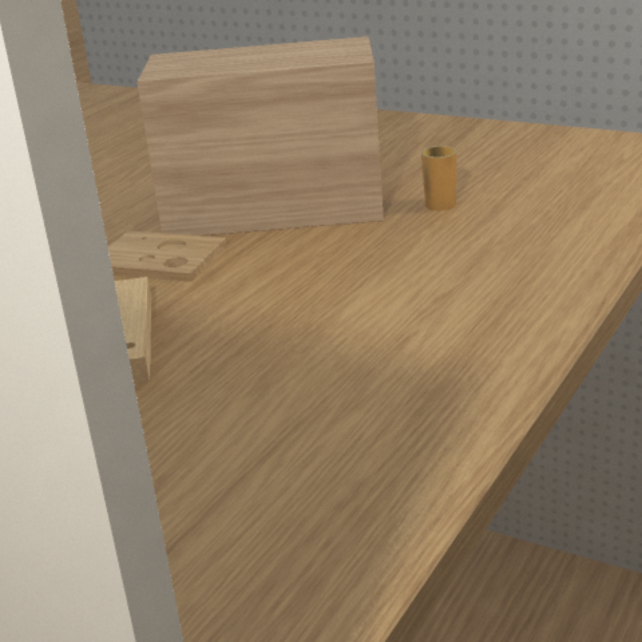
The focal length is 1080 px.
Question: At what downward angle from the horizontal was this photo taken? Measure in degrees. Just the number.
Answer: 28

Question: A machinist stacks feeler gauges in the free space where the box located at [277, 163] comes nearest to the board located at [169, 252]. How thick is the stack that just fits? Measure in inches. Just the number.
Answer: 0.2

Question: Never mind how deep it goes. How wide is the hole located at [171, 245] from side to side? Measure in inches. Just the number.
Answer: 1.0

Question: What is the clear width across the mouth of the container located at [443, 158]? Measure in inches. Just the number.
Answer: 1.1

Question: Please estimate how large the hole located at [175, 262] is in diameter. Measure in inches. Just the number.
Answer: 0.8

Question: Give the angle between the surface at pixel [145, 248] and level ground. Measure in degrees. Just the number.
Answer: 0

